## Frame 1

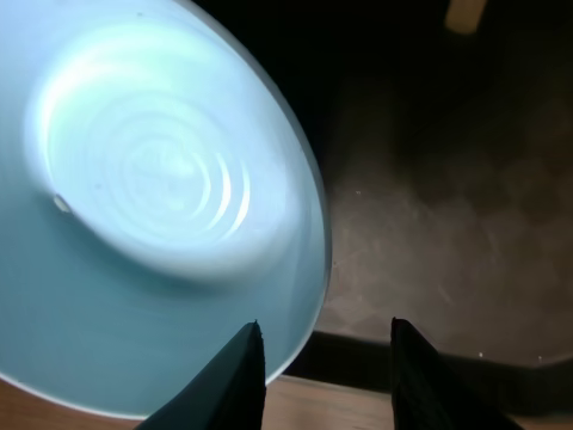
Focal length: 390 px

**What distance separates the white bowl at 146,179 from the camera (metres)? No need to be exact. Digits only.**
0.13

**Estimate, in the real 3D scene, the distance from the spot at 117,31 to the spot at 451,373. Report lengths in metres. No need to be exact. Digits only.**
0.12

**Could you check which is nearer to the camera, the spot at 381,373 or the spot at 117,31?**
spot at 117,31

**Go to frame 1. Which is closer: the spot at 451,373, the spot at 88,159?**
spot at 451,373

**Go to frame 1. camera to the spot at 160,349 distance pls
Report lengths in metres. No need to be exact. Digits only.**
0.13

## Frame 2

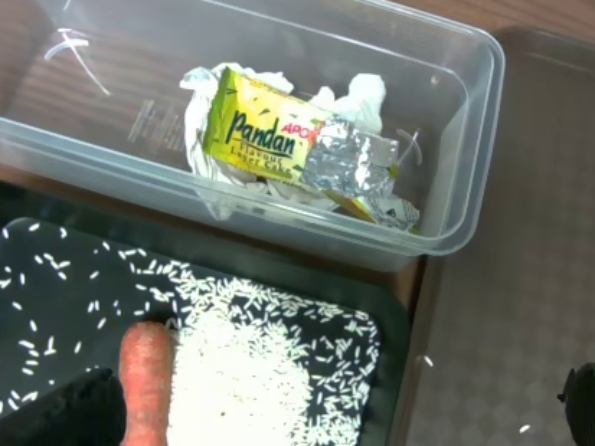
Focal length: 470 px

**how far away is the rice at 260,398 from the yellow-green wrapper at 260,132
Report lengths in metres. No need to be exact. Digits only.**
0.16

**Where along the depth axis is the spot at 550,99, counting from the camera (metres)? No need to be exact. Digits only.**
0.34

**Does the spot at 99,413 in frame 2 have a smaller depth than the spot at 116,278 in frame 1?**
yes

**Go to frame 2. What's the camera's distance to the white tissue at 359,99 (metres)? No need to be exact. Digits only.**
0.30

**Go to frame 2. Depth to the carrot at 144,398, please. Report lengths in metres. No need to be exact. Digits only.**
0.26

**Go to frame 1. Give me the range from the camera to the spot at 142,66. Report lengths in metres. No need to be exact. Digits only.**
0.12

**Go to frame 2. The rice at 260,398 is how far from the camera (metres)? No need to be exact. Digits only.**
0.28

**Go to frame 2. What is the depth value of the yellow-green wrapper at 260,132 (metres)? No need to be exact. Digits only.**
0.28

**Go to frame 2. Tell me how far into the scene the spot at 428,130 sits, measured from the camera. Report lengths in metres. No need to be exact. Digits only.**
0.32

